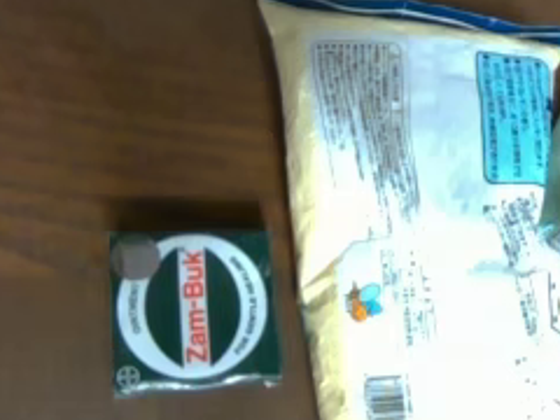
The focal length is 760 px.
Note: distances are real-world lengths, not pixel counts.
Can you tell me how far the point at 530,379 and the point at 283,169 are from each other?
142mm

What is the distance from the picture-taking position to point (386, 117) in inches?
11.64

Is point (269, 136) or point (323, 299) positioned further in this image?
point (269, 136)

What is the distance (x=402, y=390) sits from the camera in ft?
0.973

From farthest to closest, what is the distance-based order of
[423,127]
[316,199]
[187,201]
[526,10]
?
[526,10]
[187,201]
[316,199]
[423,127]

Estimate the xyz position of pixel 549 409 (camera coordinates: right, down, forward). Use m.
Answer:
(0.109, 0.082, 0.293)

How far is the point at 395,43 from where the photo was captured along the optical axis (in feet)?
0.986

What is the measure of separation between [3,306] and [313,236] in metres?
0.122

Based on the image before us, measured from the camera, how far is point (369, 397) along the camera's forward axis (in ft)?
0.977

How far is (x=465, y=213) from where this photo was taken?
290 millimetres

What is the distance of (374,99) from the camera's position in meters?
0.297

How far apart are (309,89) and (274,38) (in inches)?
1.07

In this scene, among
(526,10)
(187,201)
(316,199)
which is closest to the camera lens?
(316,199)

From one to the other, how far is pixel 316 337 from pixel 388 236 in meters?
0.052

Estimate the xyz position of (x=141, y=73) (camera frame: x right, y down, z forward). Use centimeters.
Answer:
(-5.7, -5.8, 34.9)

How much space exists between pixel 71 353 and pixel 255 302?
0.075 meters

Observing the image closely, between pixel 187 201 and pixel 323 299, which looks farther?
pixel 187 201

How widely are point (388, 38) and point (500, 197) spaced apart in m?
0.077

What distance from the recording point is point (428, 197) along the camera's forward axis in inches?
11.56

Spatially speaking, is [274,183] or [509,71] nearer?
[509,71]

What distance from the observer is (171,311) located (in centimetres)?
30.4

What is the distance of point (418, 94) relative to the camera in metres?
0.292

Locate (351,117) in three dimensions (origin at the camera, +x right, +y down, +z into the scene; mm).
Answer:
(29, -36, 301)
